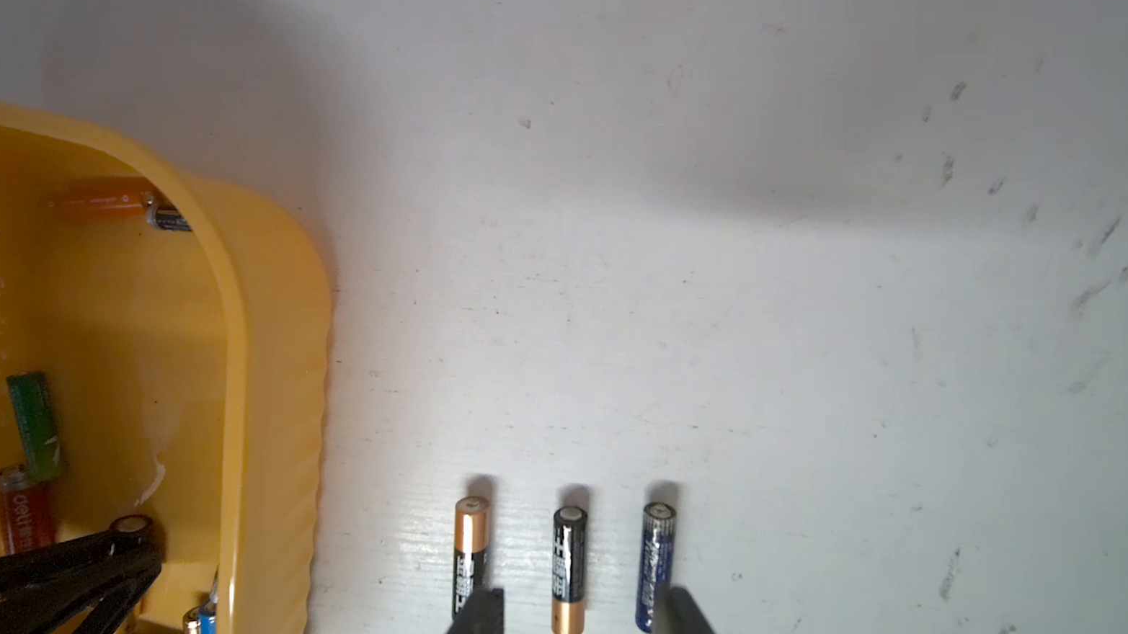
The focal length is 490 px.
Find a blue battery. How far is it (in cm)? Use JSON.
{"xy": [660, 518], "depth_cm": 18.7}
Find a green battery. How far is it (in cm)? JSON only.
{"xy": [31, 398], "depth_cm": 19.9}
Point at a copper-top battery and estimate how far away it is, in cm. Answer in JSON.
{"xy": [569, 521], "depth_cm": 18.9}
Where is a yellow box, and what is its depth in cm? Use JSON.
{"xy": [170, 329], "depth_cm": 19.8}
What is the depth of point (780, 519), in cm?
19.4
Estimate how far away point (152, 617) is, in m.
0.22
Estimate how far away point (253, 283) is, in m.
0.13
